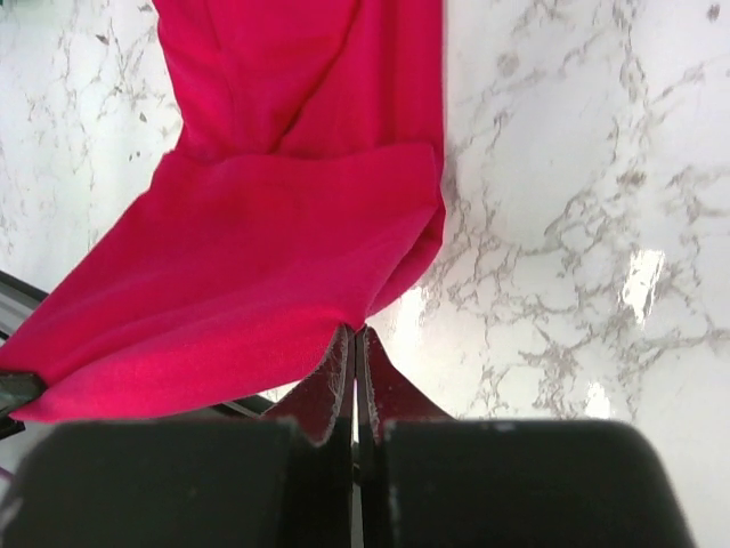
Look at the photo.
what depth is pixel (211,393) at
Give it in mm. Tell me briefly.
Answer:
Roughly 197 millimetres from the viewpoint.
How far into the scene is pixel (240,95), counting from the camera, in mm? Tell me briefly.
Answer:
Maybe 332 millimetres.
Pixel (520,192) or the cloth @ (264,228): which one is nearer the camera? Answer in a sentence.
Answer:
I'd say pixel (520,192).
